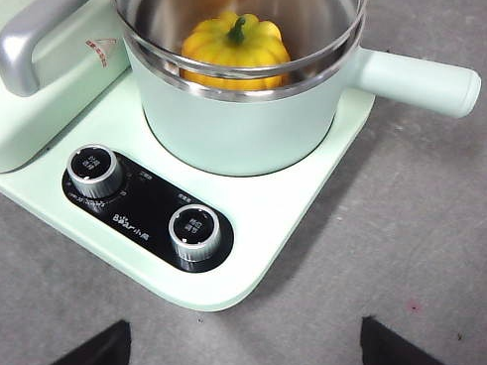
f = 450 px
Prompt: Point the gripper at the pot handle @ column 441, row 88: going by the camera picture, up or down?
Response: Up

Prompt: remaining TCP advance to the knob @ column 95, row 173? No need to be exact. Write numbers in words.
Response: Nineteen centimetres

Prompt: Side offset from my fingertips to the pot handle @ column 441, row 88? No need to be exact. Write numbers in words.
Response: Right: thirteen centimetres

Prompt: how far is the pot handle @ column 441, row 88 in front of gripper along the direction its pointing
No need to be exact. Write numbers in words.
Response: Twenty centimetres

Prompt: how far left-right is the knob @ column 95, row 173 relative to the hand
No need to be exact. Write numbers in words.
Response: Left: ten centimetres

